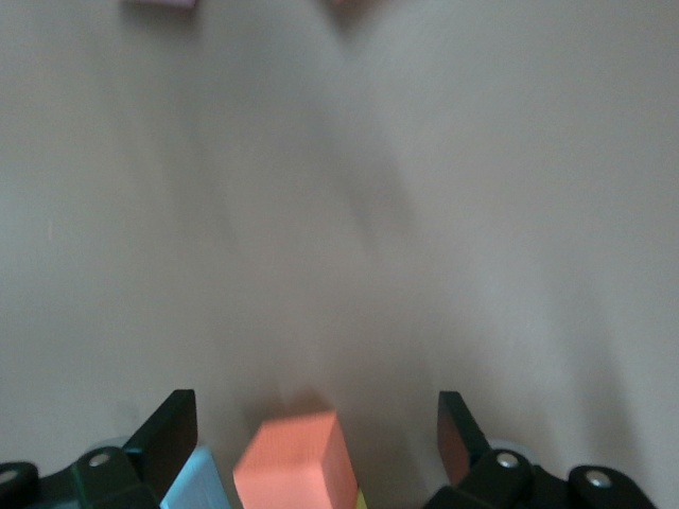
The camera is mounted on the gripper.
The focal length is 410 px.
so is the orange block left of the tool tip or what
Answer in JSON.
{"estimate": true}
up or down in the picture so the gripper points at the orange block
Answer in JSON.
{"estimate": "down"}
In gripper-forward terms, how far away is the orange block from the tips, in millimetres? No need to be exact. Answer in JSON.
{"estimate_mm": 83}
